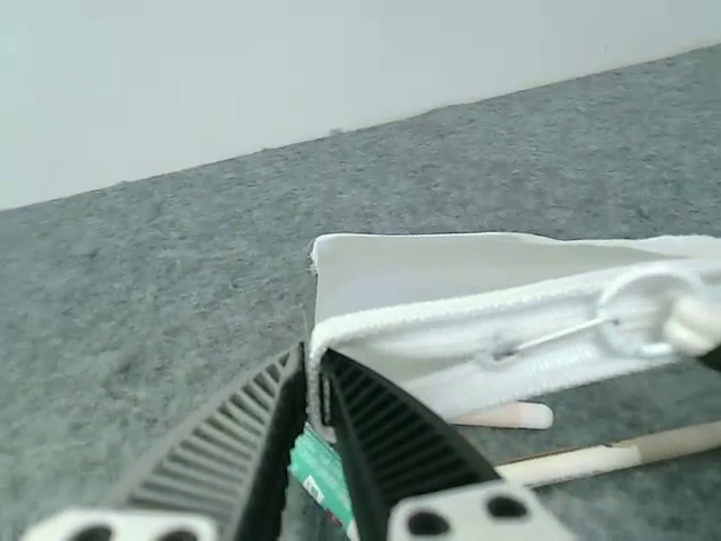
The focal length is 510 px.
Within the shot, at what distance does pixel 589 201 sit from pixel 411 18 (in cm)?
23.8

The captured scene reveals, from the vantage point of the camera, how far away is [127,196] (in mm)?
427

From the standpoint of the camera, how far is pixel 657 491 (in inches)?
8.29

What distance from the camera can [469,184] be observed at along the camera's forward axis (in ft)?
1.390

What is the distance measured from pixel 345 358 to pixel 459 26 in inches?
18.71

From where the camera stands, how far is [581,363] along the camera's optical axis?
142 mm

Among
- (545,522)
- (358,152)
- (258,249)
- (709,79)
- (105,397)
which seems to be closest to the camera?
(545,522)

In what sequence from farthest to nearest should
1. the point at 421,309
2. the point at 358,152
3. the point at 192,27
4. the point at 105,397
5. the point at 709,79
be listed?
the point at 709,79 → the point at 358,152 → the point at 192,27 → the point at 105,397 → the point at 421,309

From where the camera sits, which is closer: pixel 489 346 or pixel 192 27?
pixel 489 346

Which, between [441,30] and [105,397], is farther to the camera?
[441,30]

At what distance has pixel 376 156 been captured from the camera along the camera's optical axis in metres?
0.465

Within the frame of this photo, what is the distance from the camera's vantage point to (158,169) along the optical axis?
17.90 inches

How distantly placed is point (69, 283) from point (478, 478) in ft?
1.099

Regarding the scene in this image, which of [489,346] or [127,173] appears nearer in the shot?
[489,346]

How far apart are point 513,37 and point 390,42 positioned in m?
0.145

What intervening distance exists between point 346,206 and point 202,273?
0.123m

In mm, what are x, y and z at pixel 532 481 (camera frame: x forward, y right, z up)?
(211, 72, -86)

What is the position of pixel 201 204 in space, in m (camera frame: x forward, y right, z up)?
(0.411, -0.128, 0.056)

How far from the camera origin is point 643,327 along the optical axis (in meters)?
0.141

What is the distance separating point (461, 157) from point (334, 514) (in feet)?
1.121

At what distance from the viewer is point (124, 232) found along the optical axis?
15.13 inches

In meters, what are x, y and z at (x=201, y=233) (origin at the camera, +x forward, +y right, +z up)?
(0.377, -0.117, 0.029)

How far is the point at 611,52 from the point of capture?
0.602 meters
